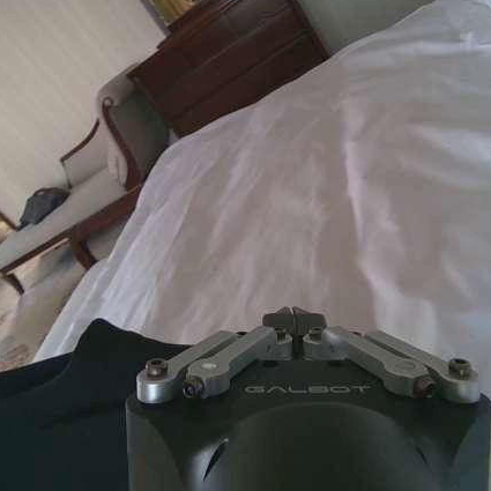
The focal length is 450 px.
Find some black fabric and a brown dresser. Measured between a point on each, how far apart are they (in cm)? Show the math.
Black fabric: at (45, 201), depth ≈ 352.3 cm
Brown dresser: at (247, 41), depth ≈ 274.2 cm
Gap in the image plane ≈ 187.7 cm
Depth gap = 352.3 − 274.2 = 78.1 cm
Distance = √(gap in the image plane² + depth gap²) = √(187.7² + 78.1²) = 203.3 cm
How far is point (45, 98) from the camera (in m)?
3.53
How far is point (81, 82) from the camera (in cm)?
344.2
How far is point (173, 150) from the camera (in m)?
1.53
